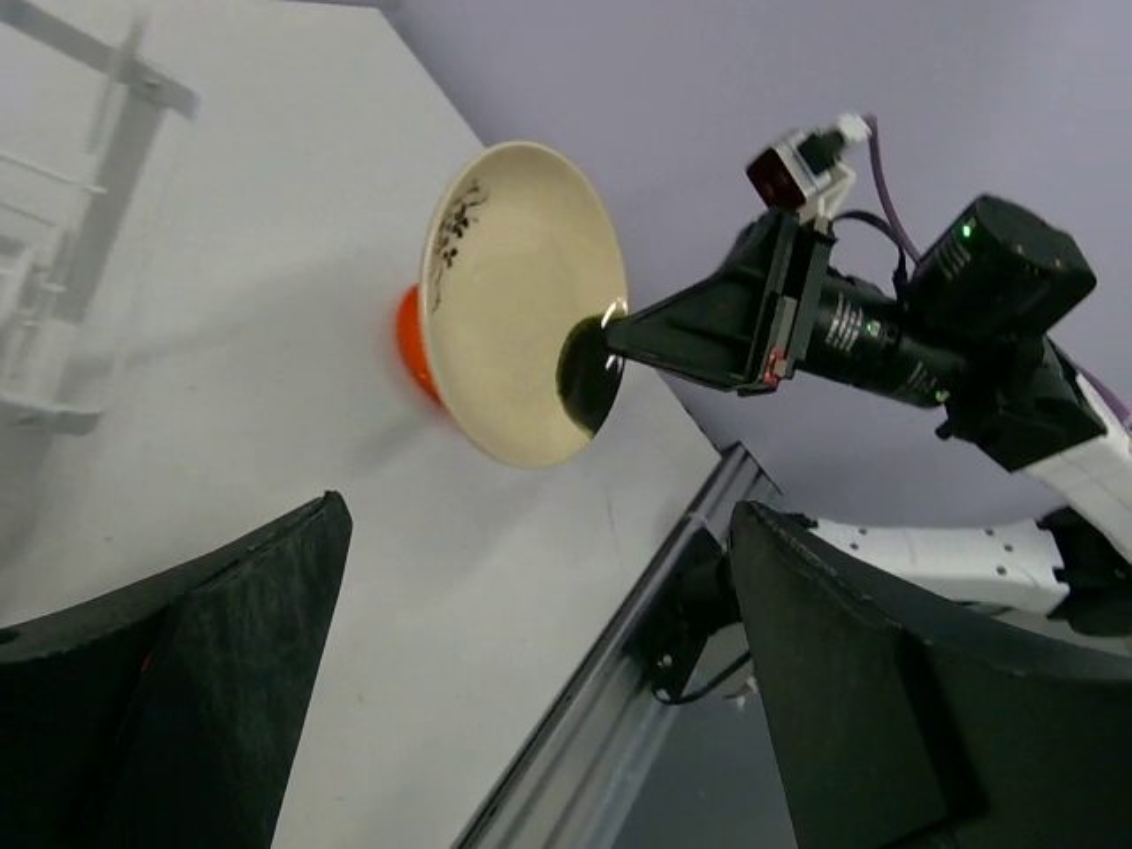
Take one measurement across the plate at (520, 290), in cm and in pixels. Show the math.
Real span: about 14.5 cm
Edges: (522, 142), (522, 466)
Apparent span = 466 - 142 = 324 px
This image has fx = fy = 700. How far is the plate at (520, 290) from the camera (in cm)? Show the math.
Depth = focal length * real span / apparent span = 700 * 14.5 / 324 = 31.3 cm
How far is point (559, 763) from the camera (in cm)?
52.0
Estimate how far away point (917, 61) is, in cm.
64.9
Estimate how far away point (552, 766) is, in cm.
51.4
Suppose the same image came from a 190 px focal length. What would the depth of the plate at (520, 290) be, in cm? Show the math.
Depth = focal length * real span / apparent span = 190 * 14.5 / 324 = 8.5 cm
